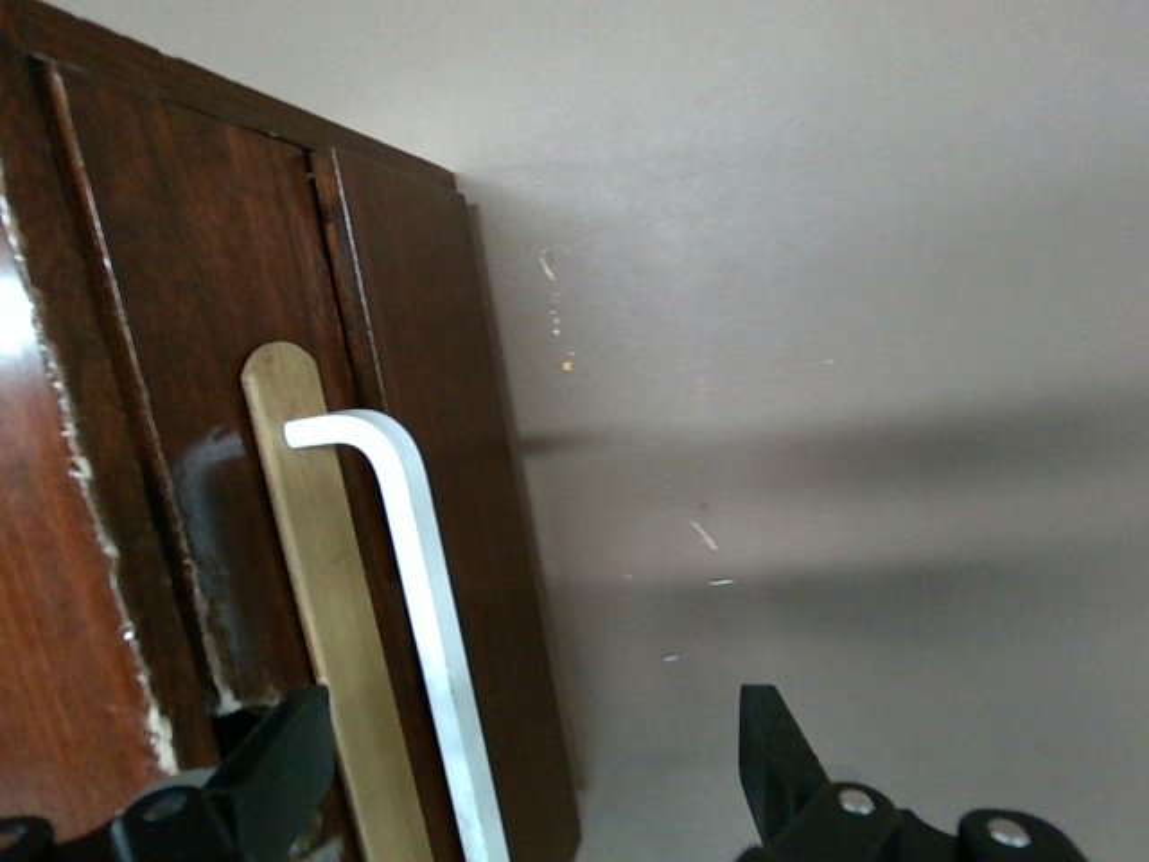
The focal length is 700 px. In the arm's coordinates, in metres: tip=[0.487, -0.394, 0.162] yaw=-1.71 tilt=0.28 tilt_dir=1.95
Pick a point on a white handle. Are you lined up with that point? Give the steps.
White handle: pixel (372, 431)
Spot straight below the gripper: (647, 490)
Offset right in the image ≈ -0.045 m
Offset up in the image ≈ 0.060 m
Image right, in the arm's axes = (cos(yaw), sin(yaw)) = (cos(-1.71), sin(-1.71)) = (-0.139, -0.990)
Image up, in the arm's axes = (-sin(yaw), cos(yaw)) = (0.990, -0.139)
Move = offset right × image right + offset up × image up = -0.045 × (-0.139, -0.990) + 0.060 × (0.990, -0.139) = (0.066, 0.036) m
New position = tip + move = (0.487, -0.394) + (0.066, 0.036) = (0.553, -0.358) m
Distance to move = √(0.066² + 0.036²) = 0.075 m
Lined up (within 0.02 m)? 0.075 ≥ 0.02, so no
